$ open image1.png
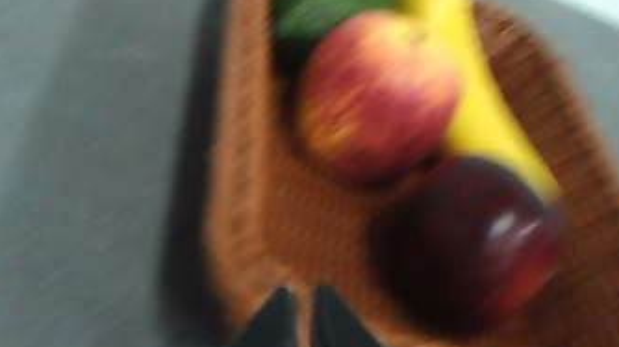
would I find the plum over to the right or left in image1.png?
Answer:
Right.
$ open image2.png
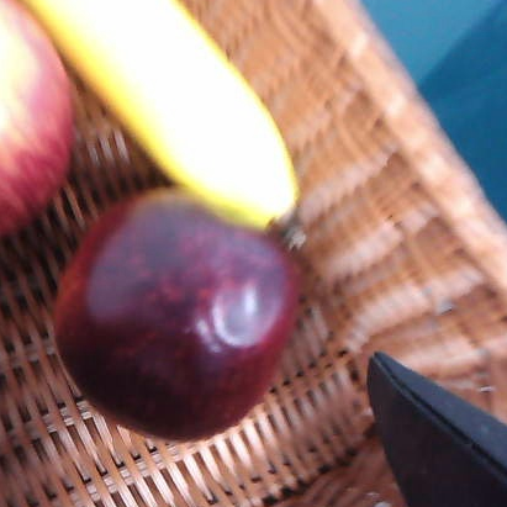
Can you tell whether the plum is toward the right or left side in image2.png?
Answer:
Left.
